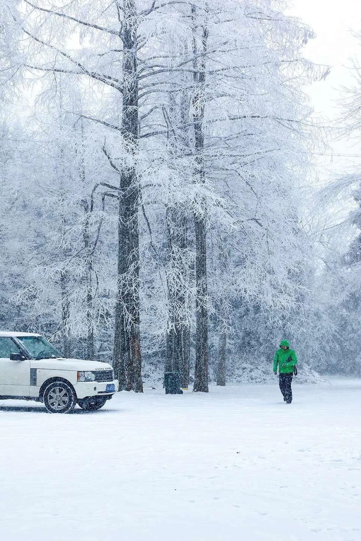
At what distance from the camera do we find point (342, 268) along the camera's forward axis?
40078mm

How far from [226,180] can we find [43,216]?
39.5ft

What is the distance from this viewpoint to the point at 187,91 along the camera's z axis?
77.7 feet

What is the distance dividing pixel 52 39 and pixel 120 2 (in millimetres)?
2268

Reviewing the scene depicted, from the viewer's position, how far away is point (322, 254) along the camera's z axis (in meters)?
28.7

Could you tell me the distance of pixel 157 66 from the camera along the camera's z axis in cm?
2202

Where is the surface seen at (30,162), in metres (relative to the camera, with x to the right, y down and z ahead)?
(-6.46, -4.67, 32.72)

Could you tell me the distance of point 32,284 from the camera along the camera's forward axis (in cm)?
2982

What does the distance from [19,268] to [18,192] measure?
332 centimetres

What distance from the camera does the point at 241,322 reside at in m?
45.6

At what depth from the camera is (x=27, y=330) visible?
3818 cm

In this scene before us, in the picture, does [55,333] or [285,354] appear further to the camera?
[55,333]

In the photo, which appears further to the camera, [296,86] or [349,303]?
[349,303]

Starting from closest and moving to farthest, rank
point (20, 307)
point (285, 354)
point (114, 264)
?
point (285, 354)
point (114, 264)
point (20, 307)

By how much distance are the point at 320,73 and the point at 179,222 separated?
632cm

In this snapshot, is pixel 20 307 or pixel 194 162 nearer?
pixel 194 162

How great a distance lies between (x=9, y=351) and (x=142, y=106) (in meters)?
11.6

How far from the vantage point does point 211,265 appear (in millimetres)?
26817

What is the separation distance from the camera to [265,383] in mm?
47950

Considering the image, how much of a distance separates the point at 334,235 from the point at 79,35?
12.3 meters

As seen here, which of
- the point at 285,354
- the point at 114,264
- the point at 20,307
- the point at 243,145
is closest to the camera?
the point at 285,354

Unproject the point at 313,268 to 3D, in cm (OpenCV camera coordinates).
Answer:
(490, -9, 2810)

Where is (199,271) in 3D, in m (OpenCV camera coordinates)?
(0.58, 0.03, 23.80)
